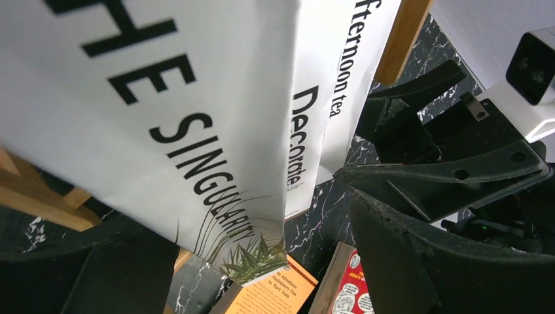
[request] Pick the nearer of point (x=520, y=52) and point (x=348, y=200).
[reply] Point (x=520, y=52).
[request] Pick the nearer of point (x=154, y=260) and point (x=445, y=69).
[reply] Point (x=154, y=260).
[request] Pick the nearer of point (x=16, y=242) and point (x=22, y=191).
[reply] Point (x=22, y=191).
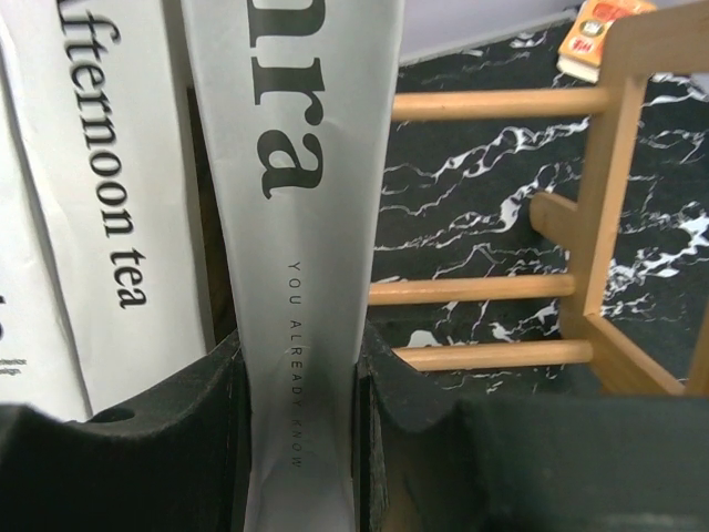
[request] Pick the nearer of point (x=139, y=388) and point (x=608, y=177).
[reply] Point (x=139, y=388).
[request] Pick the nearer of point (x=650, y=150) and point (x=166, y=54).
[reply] Point (x=166, y=54).
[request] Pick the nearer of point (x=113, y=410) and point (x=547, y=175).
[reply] Point (x=113, y=410).
